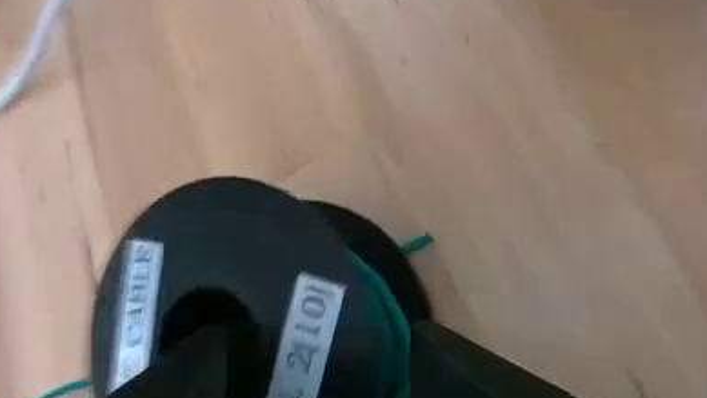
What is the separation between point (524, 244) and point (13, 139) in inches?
7.30

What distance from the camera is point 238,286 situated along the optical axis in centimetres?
10.7

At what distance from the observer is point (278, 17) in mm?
164

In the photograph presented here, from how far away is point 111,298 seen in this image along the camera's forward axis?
4.70 inches

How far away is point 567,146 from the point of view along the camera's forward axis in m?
0.125

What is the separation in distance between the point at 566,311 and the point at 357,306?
1.81 inches

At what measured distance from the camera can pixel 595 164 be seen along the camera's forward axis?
0.401 ft

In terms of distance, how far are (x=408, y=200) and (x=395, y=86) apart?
0.028 m

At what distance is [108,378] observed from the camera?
0.116m

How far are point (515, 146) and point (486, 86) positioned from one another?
0.015m

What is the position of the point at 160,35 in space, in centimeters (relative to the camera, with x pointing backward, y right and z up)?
(-18.4, -6.1, 5.2)

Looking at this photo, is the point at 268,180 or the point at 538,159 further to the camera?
the point at 268,180

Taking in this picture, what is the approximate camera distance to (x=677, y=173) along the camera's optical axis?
116 mm

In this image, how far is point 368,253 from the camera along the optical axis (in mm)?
130

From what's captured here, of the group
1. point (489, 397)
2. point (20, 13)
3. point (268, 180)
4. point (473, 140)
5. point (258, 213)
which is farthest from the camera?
point (20, 13)

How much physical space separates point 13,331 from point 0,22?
12.8 centimetres

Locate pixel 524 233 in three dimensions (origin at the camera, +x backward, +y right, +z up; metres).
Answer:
(-0.125, 0.034, -0.007)

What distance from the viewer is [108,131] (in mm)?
186

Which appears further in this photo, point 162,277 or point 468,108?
point 468,108

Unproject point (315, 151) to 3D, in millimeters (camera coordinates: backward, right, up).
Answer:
(-150, -10, 12)

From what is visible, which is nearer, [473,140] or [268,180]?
[473,140]

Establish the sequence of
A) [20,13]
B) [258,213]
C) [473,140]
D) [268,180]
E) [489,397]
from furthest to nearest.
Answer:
[20,13], [268,180], [473,140], [258,213], [489,397]

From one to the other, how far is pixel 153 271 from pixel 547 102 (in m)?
0.088
